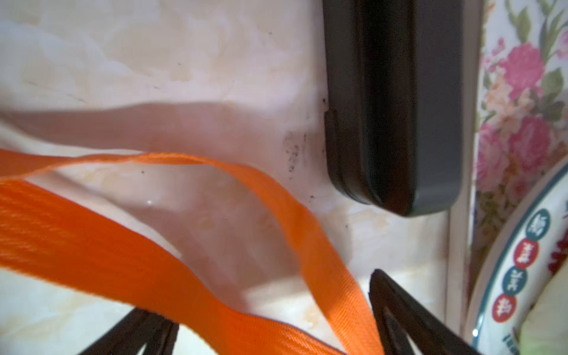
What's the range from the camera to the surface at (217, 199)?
Looks like 10 centimeters.
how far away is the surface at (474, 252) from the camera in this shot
12 centimeters from the camera.
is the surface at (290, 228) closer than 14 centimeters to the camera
Yes.
